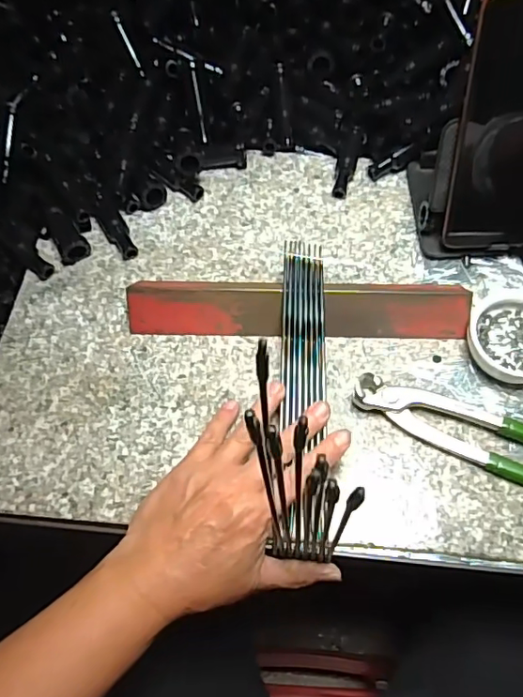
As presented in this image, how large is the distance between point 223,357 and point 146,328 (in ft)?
0.21

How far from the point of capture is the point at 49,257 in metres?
0.48

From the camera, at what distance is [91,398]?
1.323 ft

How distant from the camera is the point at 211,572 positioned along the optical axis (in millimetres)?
312

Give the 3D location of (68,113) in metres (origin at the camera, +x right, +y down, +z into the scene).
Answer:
(-0.169, -0.205, 0.509)

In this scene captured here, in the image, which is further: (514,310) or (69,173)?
(69,173)

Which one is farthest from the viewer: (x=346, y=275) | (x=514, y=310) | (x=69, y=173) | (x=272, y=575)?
(x=69, y=173)

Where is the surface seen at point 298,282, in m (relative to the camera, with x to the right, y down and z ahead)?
(0.029, -0.046, 0.402)

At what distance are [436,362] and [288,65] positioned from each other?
0.30m

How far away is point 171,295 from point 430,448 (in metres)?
0.22

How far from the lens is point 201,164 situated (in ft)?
1.60

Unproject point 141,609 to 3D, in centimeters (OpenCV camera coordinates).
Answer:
(-6.8, 15.0, 29.9)

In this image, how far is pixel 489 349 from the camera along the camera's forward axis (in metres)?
0.39

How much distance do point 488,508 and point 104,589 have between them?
24.9 centimetres

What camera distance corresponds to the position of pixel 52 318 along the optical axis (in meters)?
0.44

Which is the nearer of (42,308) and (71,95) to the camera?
(42,308)

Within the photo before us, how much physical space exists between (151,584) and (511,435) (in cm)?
25.9

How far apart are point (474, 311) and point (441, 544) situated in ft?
0.57

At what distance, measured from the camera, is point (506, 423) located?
361 millimetres

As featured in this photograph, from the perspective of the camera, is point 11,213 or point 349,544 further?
point 11,213

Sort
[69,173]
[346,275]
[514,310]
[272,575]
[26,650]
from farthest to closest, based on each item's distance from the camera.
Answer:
[69,173], [346,275], [514,310], [272,575], [26,650]

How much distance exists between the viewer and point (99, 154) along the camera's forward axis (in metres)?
0.51

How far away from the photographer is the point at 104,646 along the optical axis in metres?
0.29
